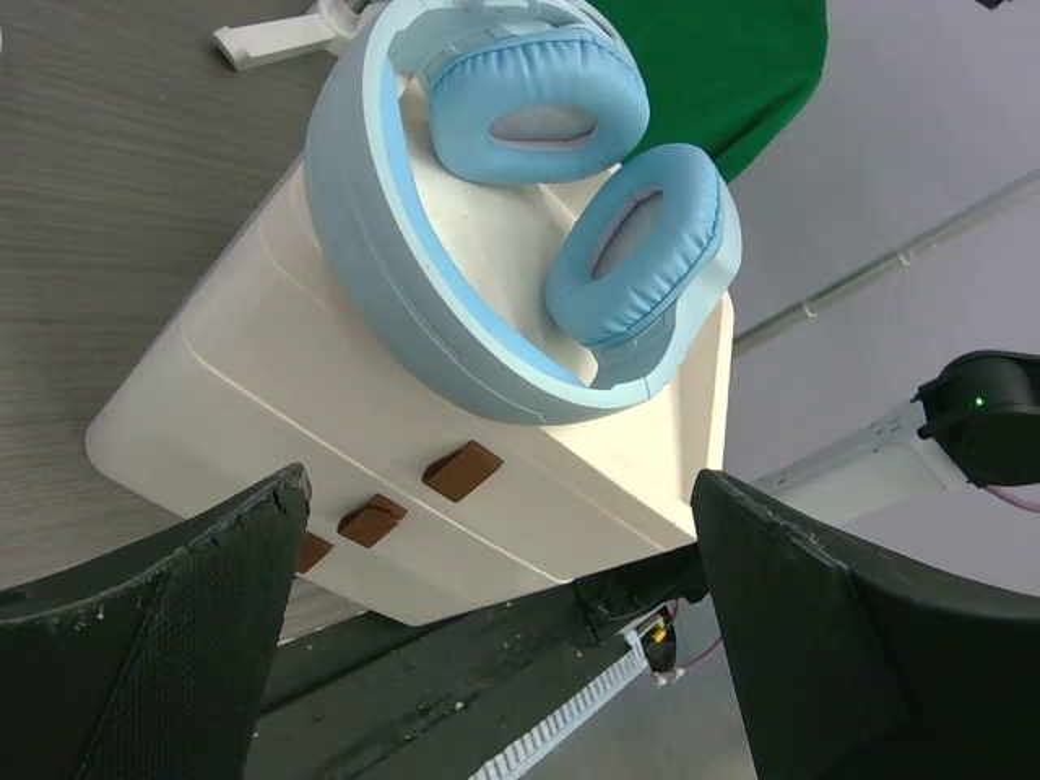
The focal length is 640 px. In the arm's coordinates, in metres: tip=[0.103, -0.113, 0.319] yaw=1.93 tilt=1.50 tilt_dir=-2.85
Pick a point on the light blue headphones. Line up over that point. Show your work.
Light blue headphones: at (537, 96)
Going straight down, the gripper lands at: (102, 669)
Gap right in the picture ≈ 0.019 m
Gap up in the picture ≈ 0.182 m
Picture right, in the arm's axes = (cos(yaw), sin(yaw)) = (cos(1.93), sin(1.93)) = (-0.352, 0.936)
Picture up, in the arm's axes = (-sin(yaw), cos(yaw)) = (-0.936, -0.352)
Move = gap right × picture right + gap up × picture up = 0.019 × (-0.352, 0.936) + 0.182 × (-0.936, -0.352) = (-0.177, -0.046) m
Goal = tip + move = (0.103, -0.113) + (-0.177, -0.046) = (-0.074, -0.159) m
Distance to move = √((-0.177)² + (-0.046)²) = 0.183 m
Already lined up (within 0.02 m)? 0.183 ≥ 0.02, so no
